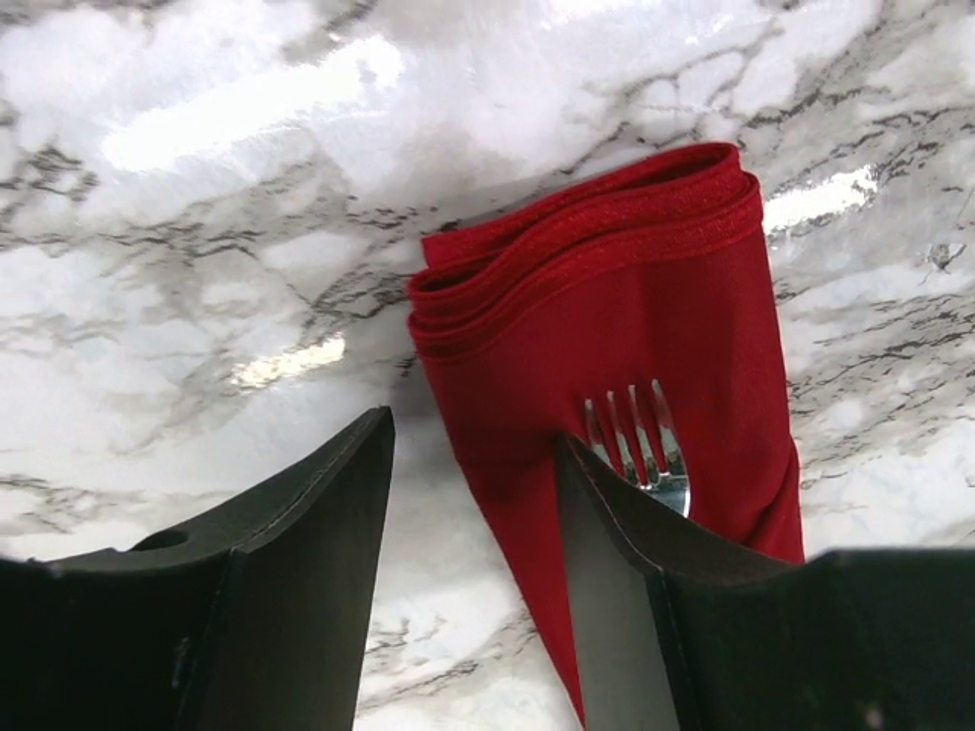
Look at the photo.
Operator: Can you confirm the jaws are lined up with the red cloth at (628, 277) to within 3 cm? (Y/N)
Robot: N
Operator: Forward gap along the approach axis between gripper tips and the red cloth?
Robot: 1.9 cm
Operator: How long is a straight line from the fingertips to the fork?
Robot: 5.4 cm
